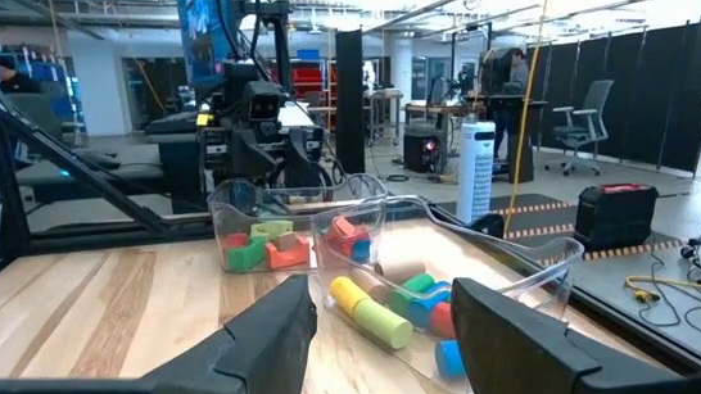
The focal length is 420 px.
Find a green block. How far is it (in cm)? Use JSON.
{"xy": [244, 257], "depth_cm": 58.0}
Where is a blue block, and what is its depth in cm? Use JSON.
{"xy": [447, 352], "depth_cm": 36.4}
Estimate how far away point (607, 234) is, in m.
2.979
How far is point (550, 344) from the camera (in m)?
0.069
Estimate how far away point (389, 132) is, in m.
5.524
